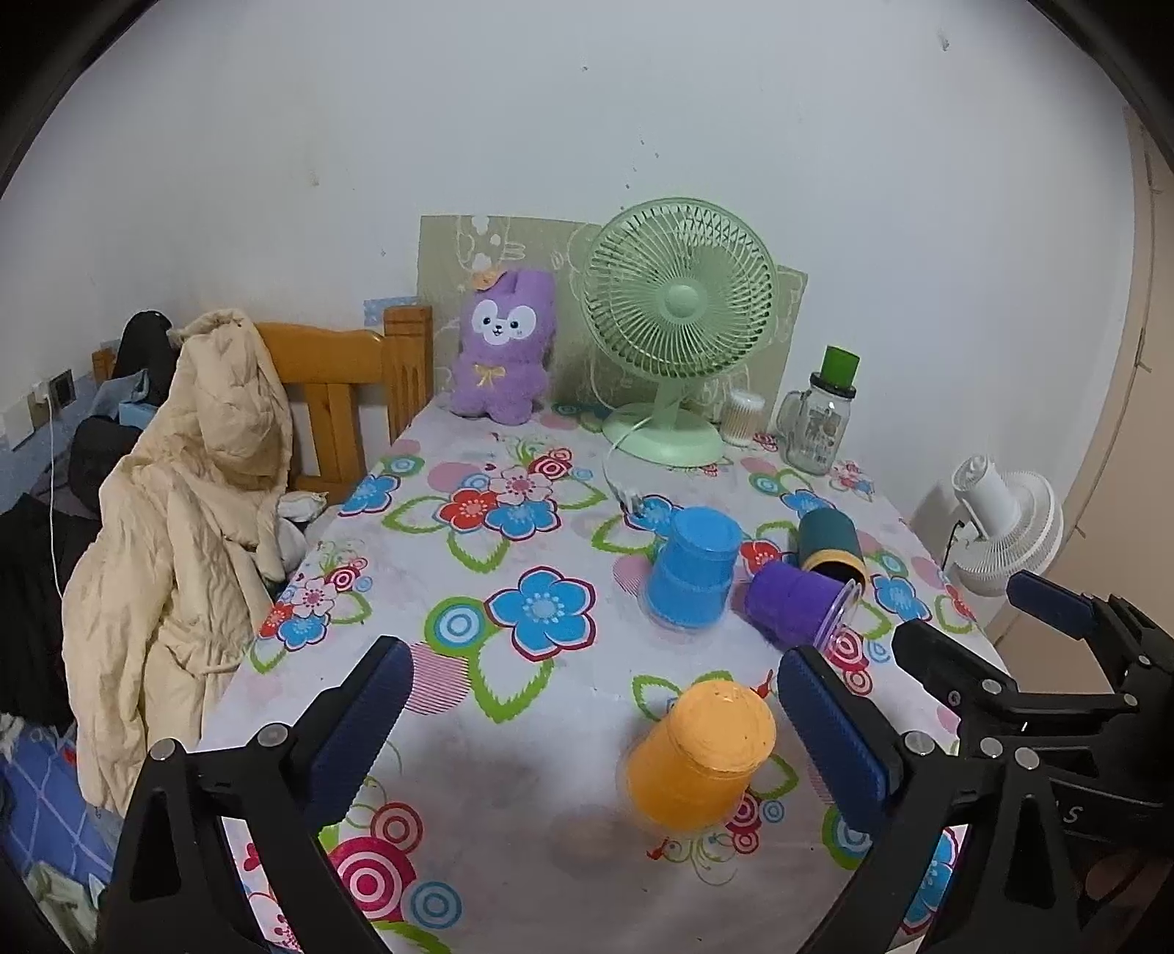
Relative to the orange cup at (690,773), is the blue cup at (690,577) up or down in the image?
up

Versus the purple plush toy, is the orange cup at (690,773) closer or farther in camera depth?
closer

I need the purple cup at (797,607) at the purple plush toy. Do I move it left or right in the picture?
left

